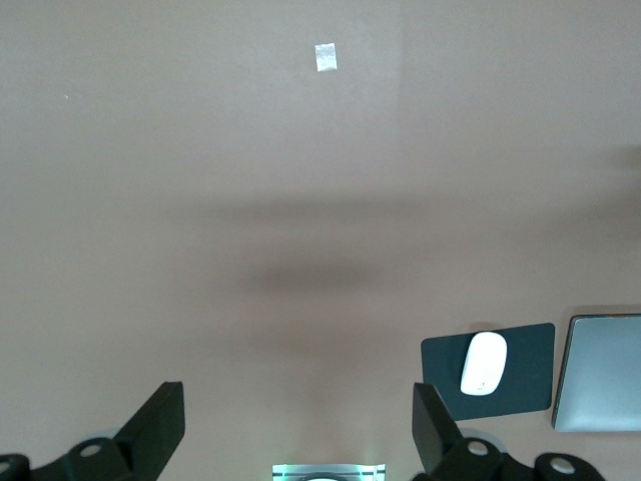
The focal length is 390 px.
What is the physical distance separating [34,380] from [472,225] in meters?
0.713

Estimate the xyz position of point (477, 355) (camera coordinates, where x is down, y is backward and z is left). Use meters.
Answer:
(0.168, -0.587, -0.233)

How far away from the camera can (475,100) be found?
1.609 ft

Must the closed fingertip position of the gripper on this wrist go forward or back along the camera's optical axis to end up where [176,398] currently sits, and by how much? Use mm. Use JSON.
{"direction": "back", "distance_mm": 19}

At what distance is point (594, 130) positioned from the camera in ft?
1.650

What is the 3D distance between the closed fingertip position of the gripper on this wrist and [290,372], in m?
0.468

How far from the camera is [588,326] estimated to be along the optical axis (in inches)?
22.89

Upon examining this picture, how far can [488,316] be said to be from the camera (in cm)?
58.3

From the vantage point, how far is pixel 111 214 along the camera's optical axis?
1.742ft

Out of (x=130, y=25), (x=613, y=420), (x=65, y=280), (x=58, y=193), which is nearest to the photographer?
(x=130, y=25)

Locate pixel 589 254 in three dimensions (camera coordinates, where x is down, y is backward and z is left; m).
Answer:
(0.013, -0.554, -0.383)

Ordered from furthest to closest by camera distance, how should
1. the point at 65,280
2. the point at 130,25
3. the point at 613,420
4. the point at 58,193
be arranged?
1. the point at 613,420
2. the point at 65,280
3. the point at 58,193
4. the point at 130,25

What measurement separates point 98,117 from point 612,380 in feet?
2.777

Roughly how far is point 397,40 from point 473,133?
152mm

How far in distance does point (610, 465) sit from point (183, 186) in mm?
844

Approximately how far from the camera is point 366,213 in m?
0.534

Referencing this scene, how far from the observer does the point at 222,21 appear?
0.461m

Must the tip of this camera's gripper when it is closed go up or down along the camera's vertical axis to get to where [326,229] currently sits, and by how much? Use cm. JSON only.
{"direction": "up", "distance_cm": 8.3}

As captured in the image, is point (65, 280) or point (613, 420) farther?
point (613, 420)

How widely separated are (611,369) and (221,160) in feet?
2.195

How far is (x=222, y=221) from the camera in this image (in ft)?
1.758

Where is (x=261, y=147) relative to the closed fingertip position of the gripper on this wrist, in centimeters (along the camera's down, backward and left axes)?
(-18.9, -34.2, 7.0)

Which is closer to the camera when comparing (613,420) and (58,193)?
(58,193)

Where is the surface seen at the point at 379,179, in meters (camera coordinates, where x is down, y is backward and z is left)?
(-0.087, -0.520, -0.074)

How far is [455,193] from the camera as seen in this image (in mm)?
527

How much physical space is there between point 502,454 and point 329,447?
0.627 metres

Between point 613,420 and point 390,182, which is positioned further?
point 613,420
